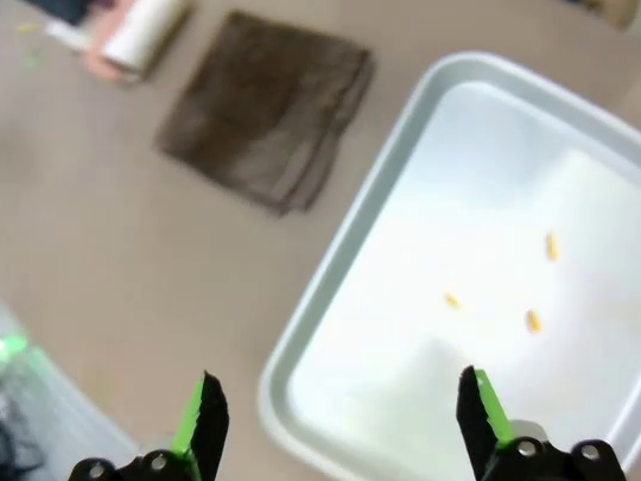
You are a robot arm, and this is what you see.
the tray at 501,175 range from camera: 32.8 cm
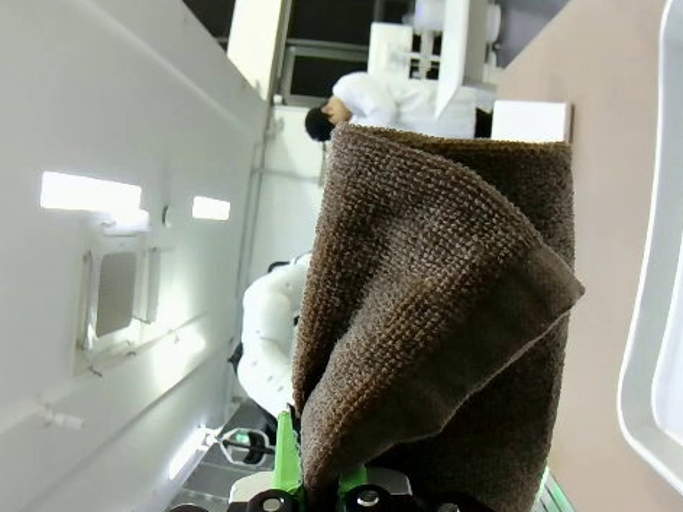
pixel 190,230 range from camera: 417.7 cm
